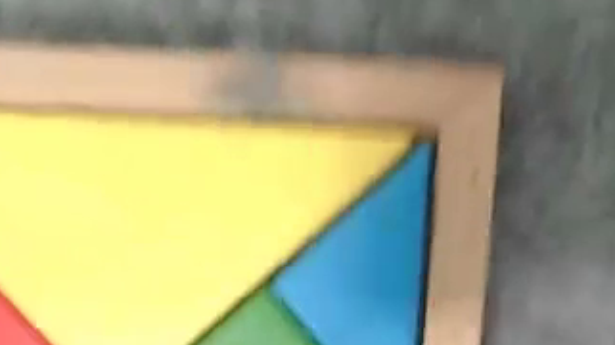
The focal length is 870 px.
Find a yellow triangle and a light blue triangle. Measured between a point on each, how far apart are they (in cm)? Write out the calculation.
Yellow triangle: pixel (125, 229), depth ≈ 15.7 cm
Light blue triangle: pixel (355, 286), depth ≈ 15.4 cm
Gap across the image ≈ 4.3 cm
Depth gap = 15.7 - 15.4 = 0.3 cm
Distance = √(gap across the image² + depth gap²) = √(4.3² + 0.3²) = 4.3 cm
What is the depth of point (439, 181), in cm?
14.8
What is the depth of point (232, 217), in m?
0.154
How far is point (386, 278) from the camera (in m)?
0.153
